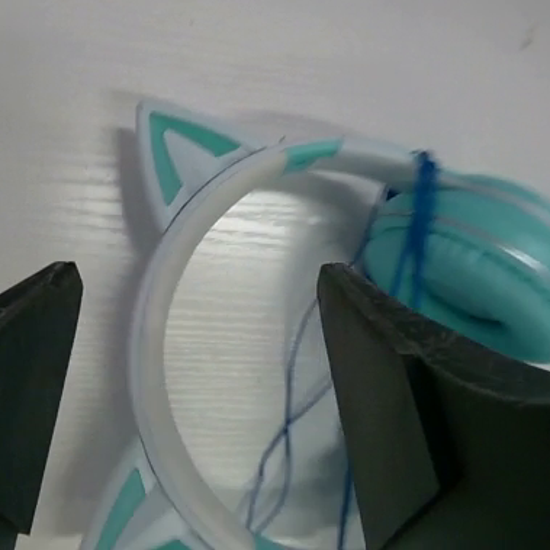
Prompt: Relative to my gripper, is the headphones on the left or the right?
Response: right

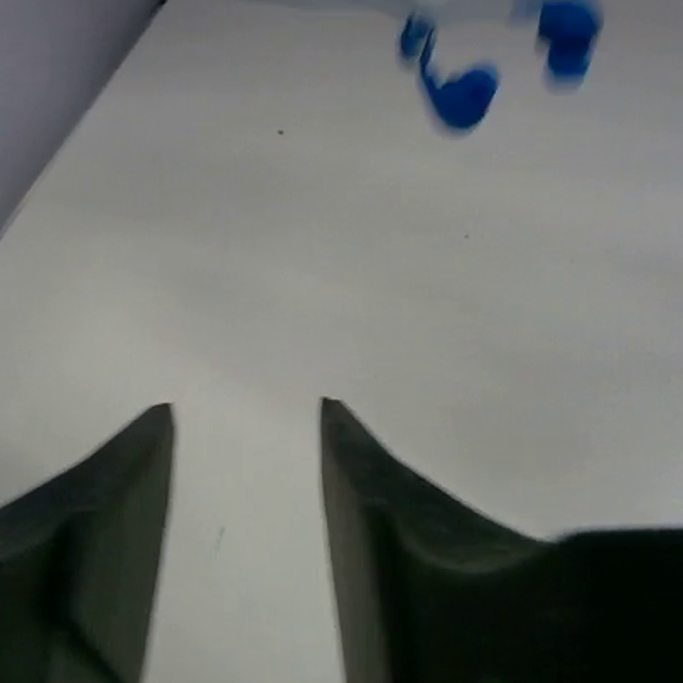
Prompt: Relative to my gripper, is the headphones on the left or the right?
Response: right

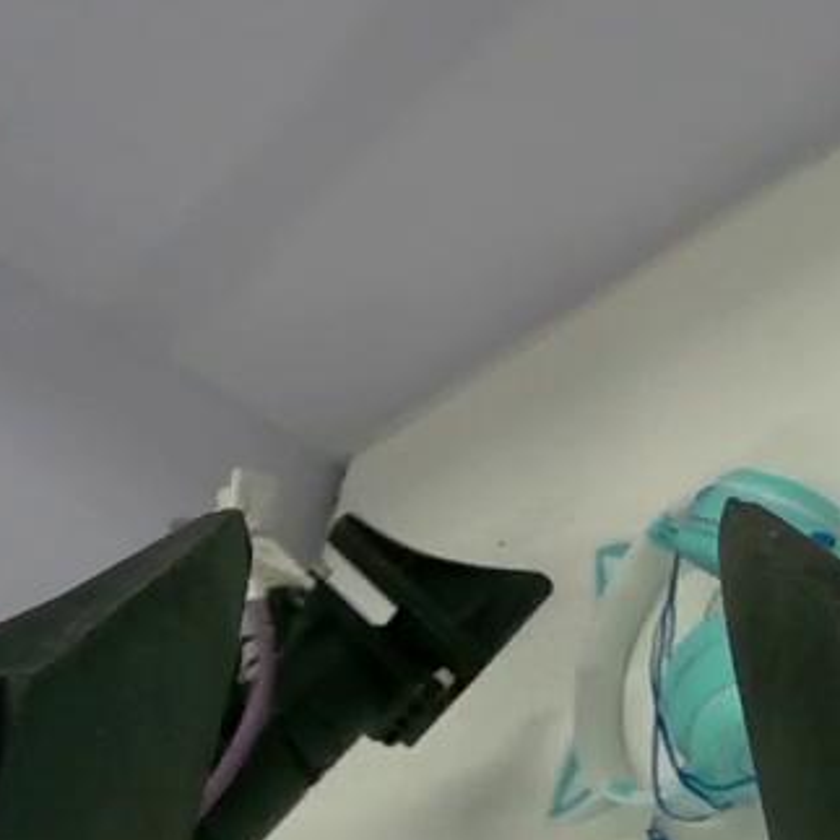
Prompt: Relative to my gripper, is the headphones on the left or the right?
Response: right

